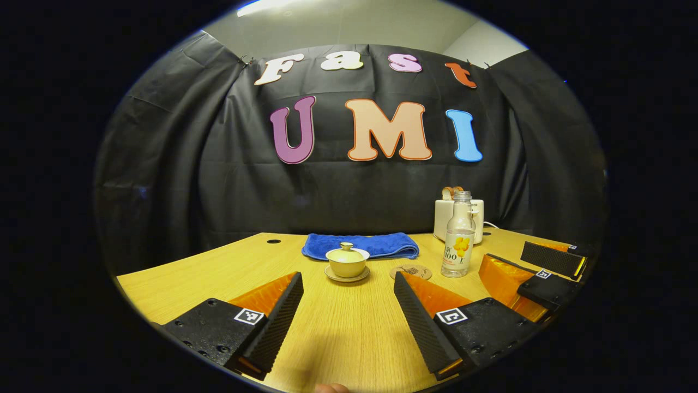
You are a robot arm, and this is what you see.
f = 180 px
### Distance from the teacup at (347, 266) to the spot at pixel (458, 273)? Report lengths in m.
0.223

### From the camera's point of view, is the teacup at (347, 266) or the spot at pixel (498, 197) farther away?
spot at pixel (498, 197)

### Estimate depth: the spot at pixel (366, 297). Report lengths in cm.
24.4

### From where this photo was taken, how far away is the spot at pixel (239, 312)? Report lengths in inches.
2.4

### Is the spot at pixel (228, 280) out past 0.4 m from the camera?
No.

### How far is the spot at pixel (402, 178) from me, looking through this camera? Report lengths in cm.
65.4

